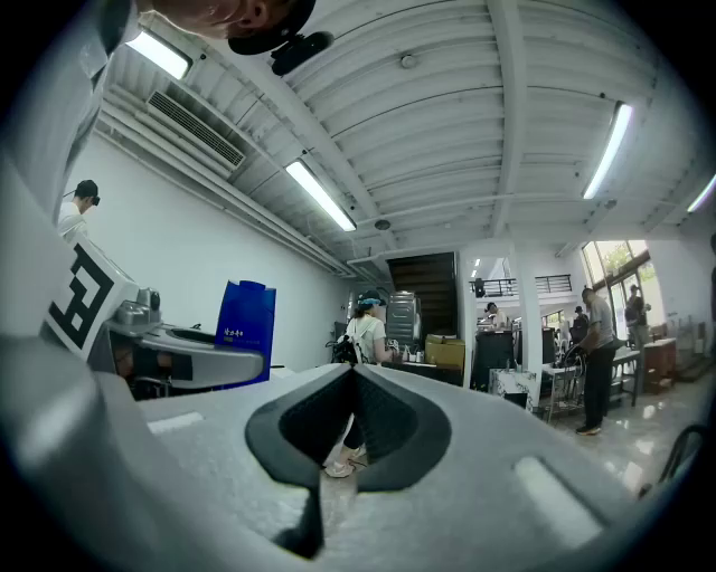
1. Give me the depth of the spot at pixel [430, 261]. Measure in metres.
Estimated at 3.20 meters.
2. Depth reading at the spot at pixel [451, 192]? Measure in metres.
I'd say 1.81 meters.
3. Find the depth of the spot at pixel [449, 231]. Measure in metres.
I'd say 2.57 meters.
4. What distance is the spot at pixel [273, 215] from the camera at? Measure in metres.
Around 2.39 meters.
5. What's the range from the camera to the spot at pixel [389, 268]? Measure in metres.
Roughly 3.60 meters.
